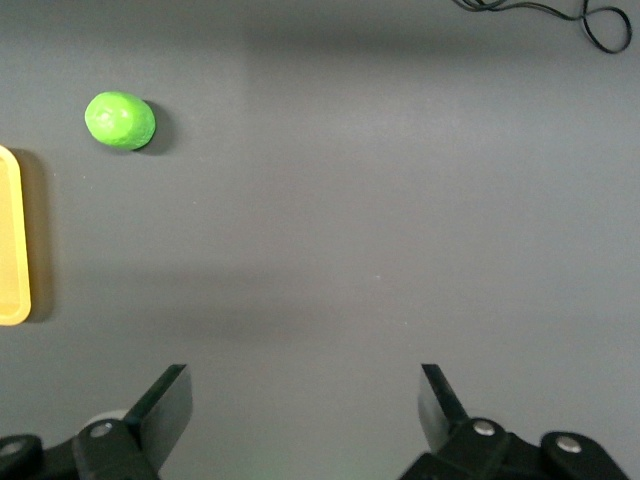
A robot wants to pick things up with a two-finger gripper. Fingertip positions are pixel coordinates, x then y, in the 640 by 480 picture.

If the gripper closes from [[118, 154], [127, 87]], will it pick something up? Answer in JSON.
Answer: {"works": true}

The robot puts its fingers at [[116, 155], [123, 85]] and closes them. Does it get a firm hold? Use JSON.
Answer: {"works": true}

